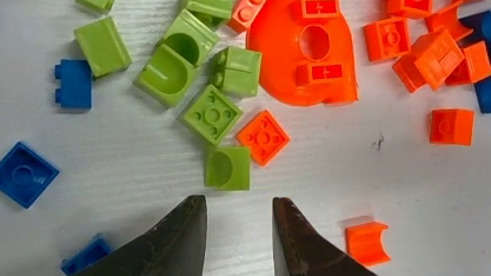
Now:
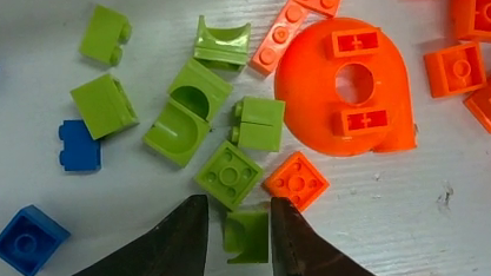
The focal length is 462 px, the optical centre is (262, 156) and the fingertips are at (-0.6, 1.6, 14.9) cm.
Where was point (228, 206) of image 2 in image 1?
[211, 141]
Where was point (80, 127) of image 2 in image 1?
[77, 67]
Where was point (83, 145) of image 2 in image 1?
[79, 84]
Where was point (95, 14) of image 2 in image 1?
out of view
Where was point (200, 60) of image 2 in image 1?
[192, 12]
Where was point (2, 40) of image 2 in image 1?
out of view
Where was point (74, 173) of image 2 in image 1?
[67, 112]
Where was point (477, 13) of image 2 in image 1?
out of view
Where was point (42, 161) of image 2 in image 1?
[35, 98]
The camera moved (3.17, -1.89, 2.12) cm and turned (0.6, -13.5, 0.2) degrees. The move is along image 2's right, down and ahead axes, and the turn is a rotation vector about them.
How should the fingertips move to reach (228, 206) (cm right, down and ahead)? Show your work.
Same point in image 1: (211, 141)
Lens distortion: small
Corrected for the turn = (211, 141) rotated by (-0.6, 13.5, -0.2) degrees = (320, 146)
Shift in x = 320 - 228 = 92 px
Pixels from centre = 320 - 262 = 58 px
Depth = (focal length × move right - pixels from centre × move ahead) / shift = (462 × 3.17 - 58 × 2.12) / 92 = (1464.54 - 122.96) / 92 = 1341.58 / 92 = 14.6 cm
Right of the camera = (x - centre x) × depth / focal length = (228 - 262) × 14.6 / 462 = -1.1 cm
Down from the camera = (y - centre y) × depth / focal length = (206 - 156) × 14.6 / 462 = 1.6 cm
Offset = (right, down, depth) - fingertips = (-1.1, 1.6, 14.6) - (-0.6, 1.6, 14.9) = (-0.5, 0.0, -0.3) cm
Between the fingers? yes
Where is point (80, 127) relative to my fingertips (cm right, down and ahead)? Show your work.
Same point in image 1: (77, 67)
Lens distortion: small
Corrected for the turn = (77, 67) rotated by (-0.6, 13.5, -0.2) degrees = (194, 78)
Shift in x = 194 - 80 = 114 px
Pixels from centre = 194 - 262 = -68 px
Depth = (focal length × move right - pixels from centre × move ahead) / shift = (462 × 3.17 - (-68) × 2.12) / 114 = (1464.54 - (-144.16)) / 114 = 1608.7 / 114 = 14.1 cm
Right of the camera = (x - centre x) × depth / focal length = (80 - 262) × 14.1 / 462 = -5.6 cm
Down from the camera = (y - centre y) × depth / focal length = (127 - 156) × 14.1 / 462 = -0.9 cm
Offset = (right, down, depth) - fingertips = (-5.6, -0.9, 14.1) - (-0.6, 1.6, 14.9) = (-5.0, -2.5, -0.8) cm
Between the fingers? no
